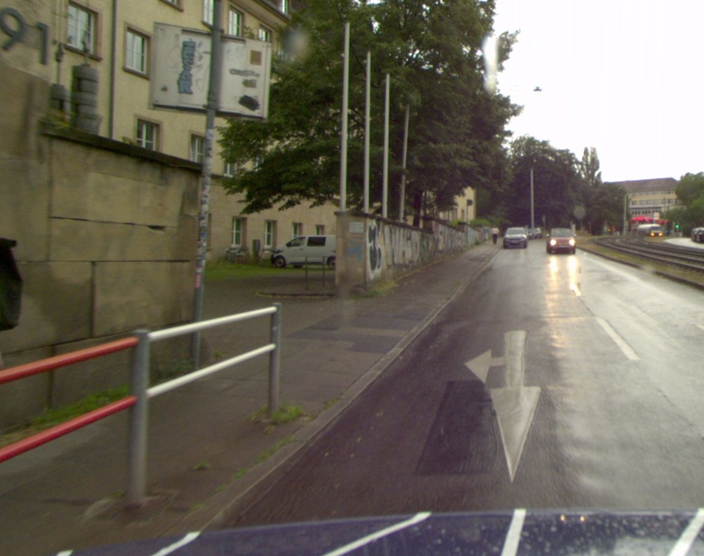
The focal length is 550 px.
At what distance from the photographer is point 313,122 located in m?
20.3

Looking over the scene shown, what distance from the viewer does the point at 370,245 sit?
42.8ft

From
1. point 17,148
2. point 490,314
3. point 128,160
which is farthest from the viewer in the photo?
point 490,314

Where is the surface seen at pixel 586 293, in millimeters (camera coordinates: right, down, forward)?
(5782, 442, 12623)

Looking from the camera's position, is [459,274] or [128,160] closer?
[128,160]

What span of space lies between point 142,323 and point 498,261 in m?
21.7

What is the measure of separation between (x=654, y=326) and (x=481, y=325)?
3053 millimetres

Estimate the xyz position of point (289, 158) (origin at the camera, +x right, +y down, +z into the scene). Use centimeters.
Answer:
(-188, -413, 2010)

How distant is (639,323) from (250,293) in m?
11.0

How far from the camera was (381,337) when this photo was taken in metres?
8.77

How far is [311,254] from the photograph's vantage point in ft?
105

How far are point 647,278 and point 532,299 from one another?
5.61m

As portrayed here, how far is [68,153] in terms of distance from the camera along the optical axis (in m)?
4.93

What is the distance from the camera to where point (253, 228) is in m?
34.2

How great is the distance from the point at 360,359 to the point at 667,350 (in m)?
4.03

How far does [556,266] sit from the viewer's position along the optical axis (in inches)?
813

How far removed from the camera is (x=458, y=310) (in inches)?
447

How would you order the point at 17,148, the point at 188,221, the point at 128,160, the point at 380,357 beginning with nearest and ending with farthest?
the point at 17,148 < the point at 128,160 < the point at 188,221 < the point at 380,357

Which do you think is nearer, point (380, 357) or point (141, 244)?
point (141, 244)

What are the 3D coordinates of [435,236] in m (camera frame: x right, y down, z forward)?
(3.44, -1.64, 21.86)

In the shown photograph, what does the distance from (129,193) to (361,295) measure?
24.1ft

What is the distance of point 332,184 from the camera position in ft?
64.8

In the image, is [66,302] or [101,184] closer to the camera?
[66,302]
